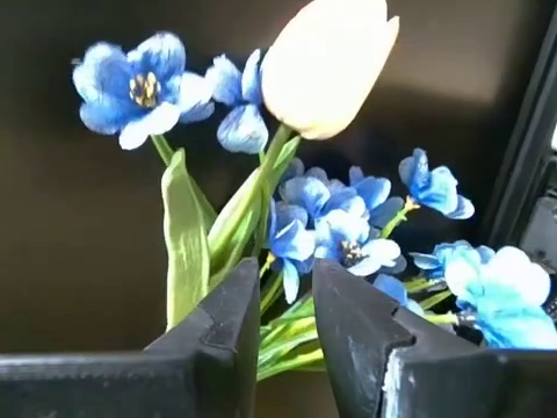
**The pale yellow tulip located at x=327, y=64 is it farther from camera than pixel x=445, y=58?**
no

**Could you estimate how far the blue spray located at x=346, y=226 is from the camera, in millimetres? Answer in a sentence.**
The blue spray located at x=346, y=226 is at a depth of 141 mm.

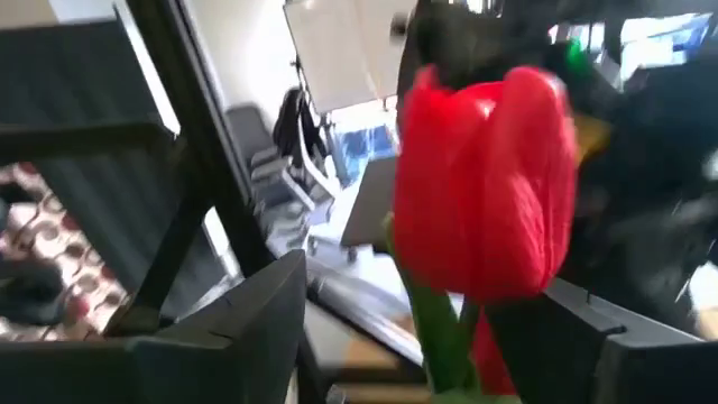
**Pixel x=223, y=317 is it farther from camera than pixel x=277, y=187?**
no

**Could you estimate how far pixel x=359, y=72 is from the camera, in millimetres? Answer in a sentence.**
Pixel x=359, y=72 is at a depth of 2722 mm.

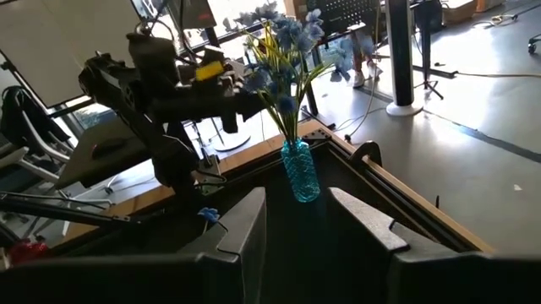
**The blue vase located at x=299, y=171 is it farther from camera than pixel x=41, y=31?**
no

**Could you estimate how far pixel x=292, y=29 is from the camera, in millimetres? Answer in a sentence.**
Pixel x=292, y=29 is at a depth of 392 mm.

